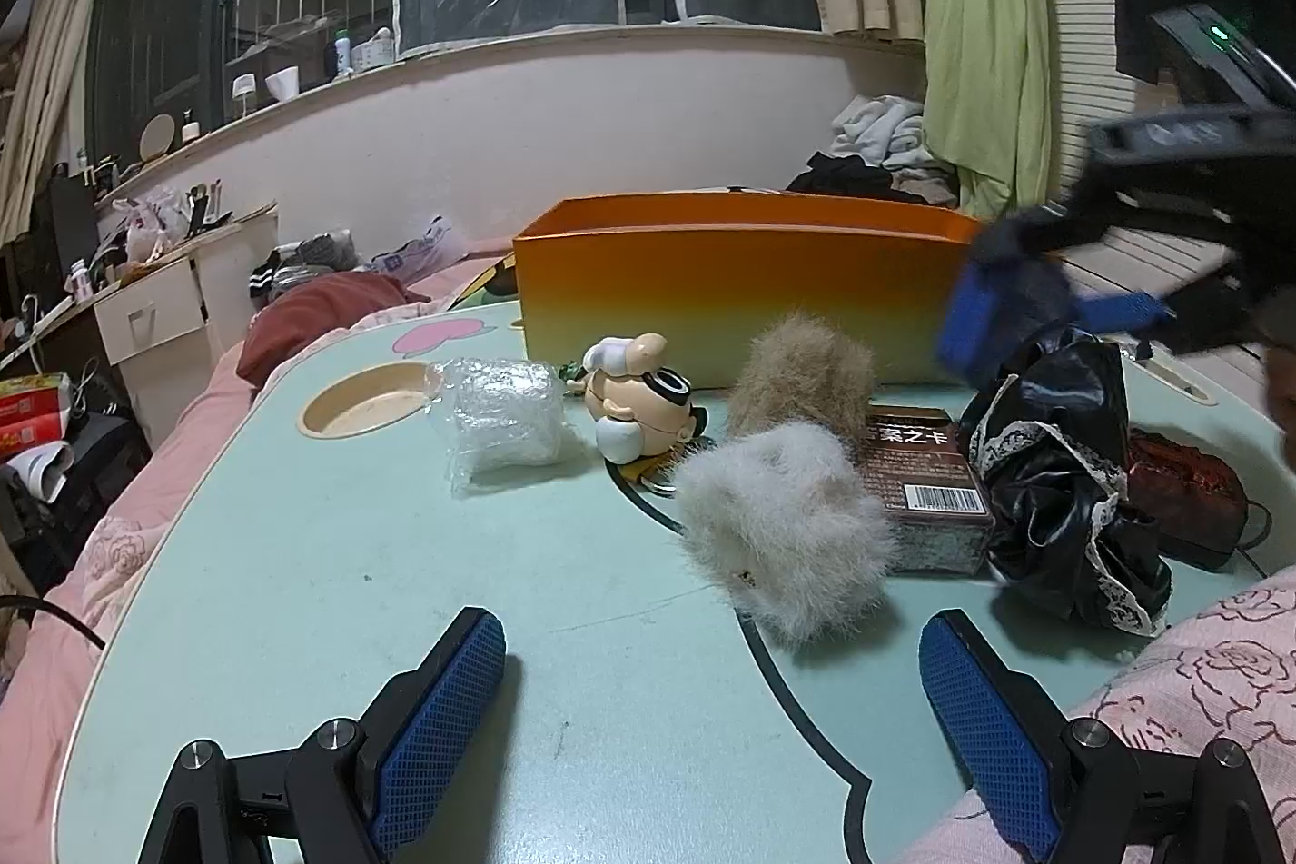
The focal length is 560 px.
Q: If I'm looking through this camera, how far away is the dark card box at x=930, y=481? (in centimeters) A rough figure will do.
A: 14
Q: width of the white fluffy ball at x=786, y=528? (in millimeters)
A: 43
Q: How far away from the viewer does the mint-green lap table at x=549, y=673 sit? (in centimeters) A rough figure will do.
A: 11
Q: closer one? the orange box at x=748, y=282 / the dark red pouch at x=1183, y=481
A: dark red pouch
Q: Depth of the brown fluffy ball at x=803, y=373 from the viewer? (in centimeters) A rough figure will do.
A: 14
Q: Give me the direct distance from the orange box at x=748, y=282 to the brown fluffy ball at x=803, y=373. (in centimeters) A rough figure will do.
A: 7
